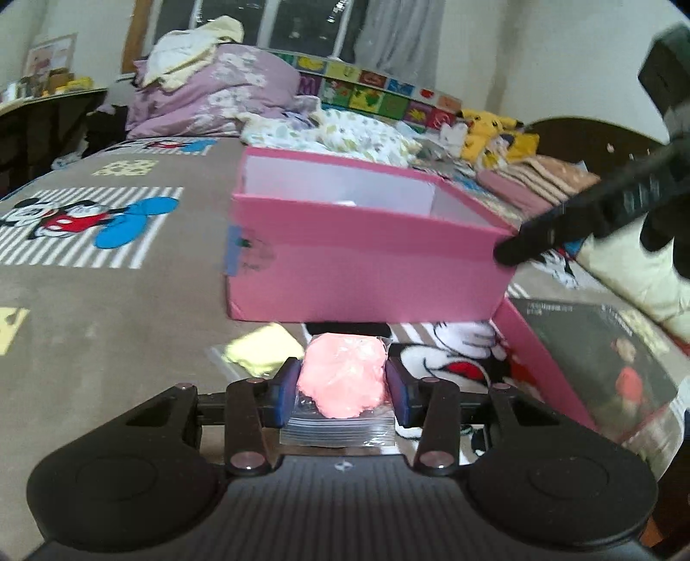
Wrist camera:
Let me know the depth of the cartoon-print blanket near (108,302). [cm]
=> ~23.4 centimeters
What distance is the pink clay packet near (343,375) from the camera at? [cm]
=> ~14.5 centimeters
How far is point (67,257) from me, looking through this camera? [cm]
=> ~26.7 centimeters
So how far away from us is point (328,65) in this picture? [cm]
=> ~142.9 centimeters
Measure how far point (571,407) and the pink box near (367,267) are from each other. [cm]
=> ~22.7 centimeters
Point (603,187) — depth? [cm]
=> ~9.7 centimeters
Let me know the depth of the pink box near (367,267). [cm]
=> ~26.2 centimeters
